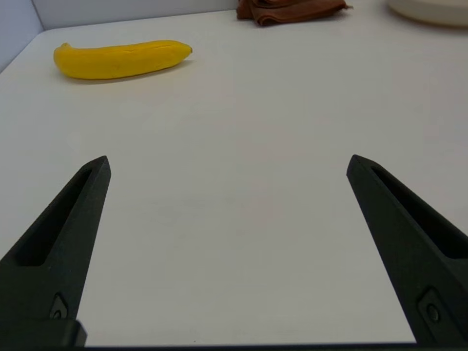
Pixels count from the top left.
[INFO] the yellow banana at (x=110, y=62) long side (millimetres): 168
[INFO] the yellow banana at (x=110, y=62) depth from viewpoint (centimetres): 38.5
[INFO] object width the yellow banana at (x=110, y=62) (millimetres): 38
